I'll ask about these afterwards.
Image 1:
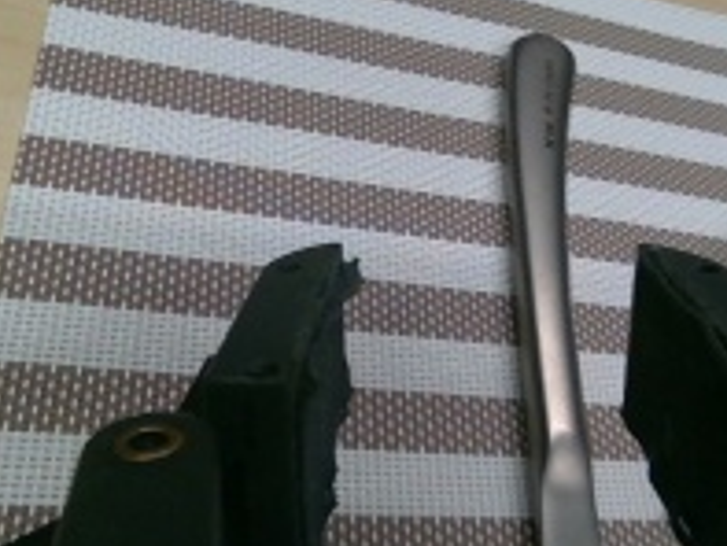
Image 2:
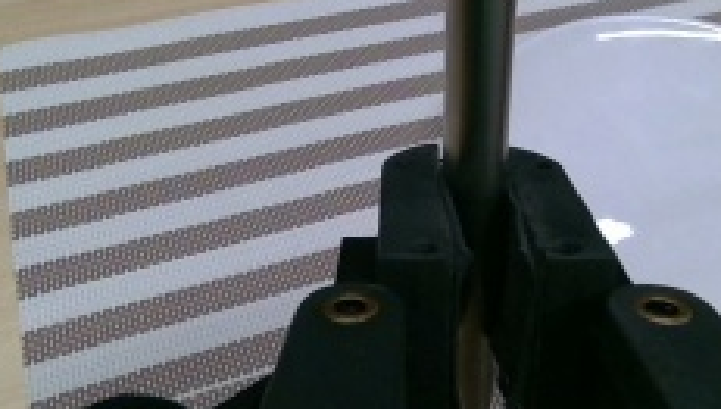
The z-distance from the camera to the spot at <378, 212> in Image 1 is 16.6 centimetres.
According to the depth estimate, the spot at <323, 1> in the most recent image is 30.3 centimetres from the camera.
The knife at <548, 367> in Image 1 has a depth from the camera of 15.2 centimetres.
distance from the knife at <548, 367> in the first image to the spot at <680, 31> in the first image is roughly 12.6 centimetres
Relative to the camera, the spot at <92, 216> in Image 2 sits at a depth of 23.9 centimetres.
